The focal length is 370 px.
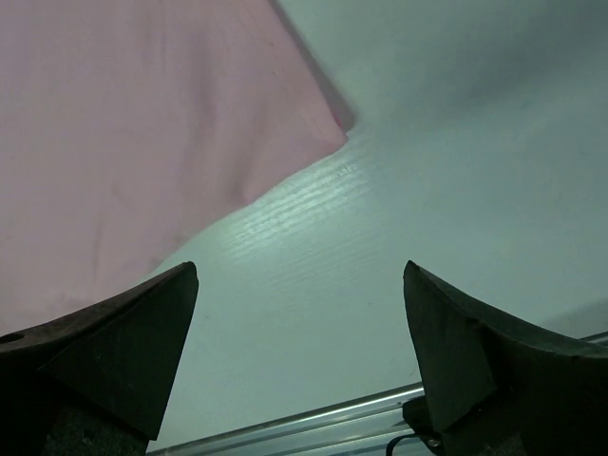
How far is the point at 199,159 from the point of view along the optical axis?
23.9cm

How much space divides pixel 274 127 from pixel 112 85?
10.2cm

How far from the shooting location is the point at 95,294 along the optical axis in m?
0.32

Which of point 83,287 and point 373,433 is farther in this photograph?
point 373,433

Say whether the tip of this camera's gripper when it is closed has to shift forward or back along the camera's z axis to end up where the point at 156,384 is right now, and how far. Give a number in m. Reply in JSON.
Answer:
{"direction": "back", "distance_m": 0.038}

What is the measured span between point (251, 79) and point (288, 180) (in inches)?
2.49

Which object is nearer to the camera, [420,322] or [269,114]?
[420,322]

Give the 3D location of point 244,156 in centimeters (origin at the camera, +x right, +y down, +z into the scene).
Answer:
(-4.2, -4.3, 23.3)

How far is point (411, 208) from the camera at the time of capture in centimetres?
23.1

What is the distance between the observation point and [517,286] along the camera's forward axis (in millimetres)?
245

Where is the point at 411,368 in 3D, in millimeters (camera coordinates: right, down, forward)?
(81, 115, 300)

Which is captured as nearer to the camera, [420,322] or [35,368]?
[35,368]

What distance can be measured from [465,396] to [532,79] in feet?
0.54

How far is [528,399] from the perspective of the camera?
2.45 inches

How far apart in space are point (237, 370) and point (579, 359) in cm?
32.7

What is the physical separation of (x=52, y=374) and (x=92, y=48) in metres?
0.21

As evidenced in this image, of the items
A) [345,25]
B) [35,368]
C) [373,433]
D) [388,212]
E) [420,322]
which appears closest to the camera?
[35,368]

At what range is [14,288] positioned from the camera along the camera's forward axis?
335 millimetres

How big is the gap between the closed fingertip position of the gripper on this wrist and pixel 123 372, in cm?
7.3

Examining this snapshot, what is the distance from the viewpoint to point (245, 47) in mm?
200

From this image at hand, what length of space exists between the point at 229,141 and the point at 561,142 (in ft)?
0.61

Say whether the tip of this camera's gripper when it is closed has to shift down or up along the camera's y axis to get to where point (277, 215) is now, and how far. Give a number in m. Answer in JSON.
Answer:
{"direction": "up", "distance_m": 0.026}

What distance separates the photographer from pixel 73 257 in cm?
30.3

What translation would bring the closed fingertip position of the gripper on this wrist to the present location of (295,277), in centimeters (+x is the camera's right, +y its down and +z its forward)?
(-0.6, 1.9, 12.5)

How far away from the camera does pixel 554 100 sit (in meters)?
0.19

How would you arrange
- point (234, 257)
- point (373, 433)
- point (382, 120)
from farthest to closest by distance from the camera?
point (373, 433) → point (234, 257) → point (382, 120)

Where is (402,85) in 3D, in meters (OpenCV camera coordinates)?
(0.048, -0.074, 0.197)
